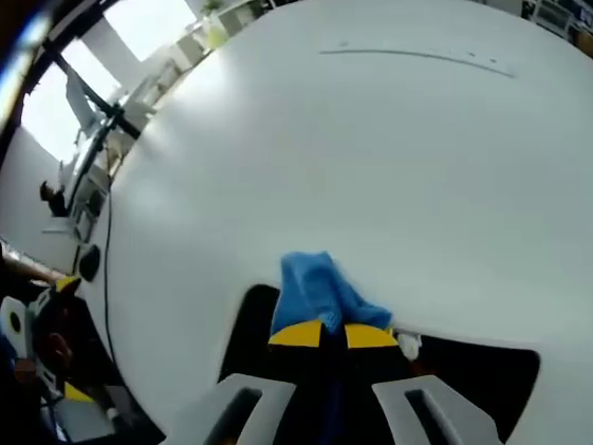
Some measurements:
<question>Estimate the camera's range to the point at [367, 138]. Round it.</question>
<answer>0.18m</answer>
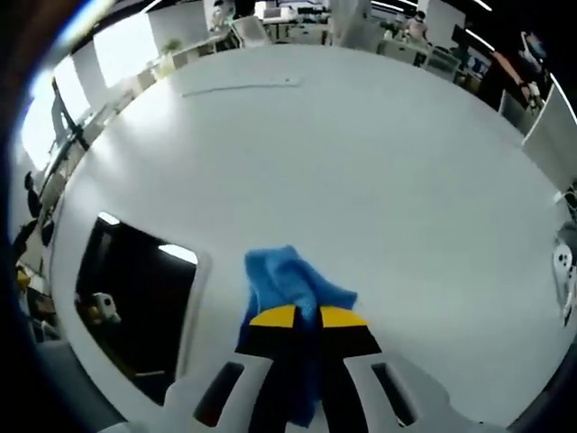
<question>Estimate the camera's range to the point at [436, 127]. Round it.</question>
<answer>0.24m</answer>
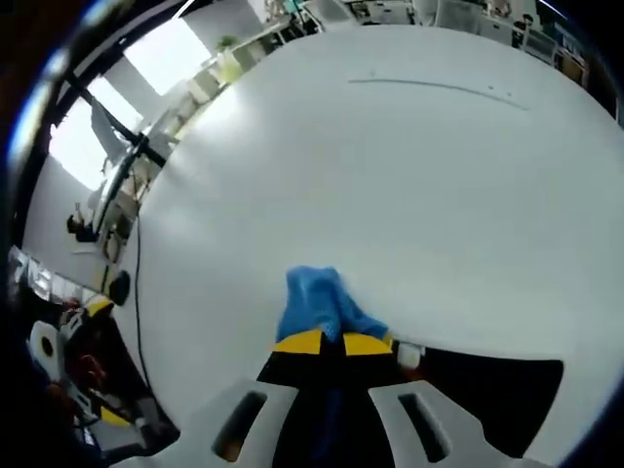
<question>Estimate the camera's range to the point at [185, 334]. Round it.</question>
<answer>0.18m</answer>
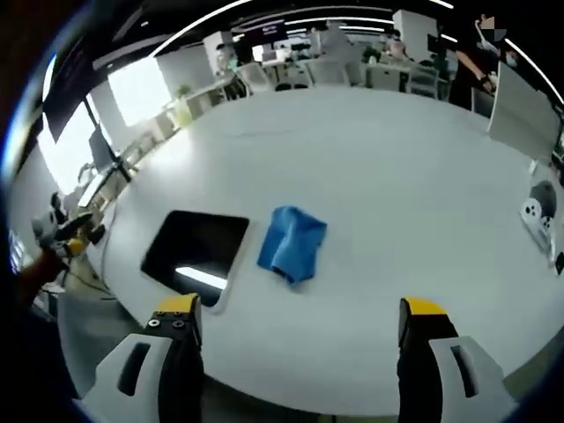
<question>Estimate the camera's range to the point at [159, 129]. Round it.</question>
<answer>3.39m</answer>
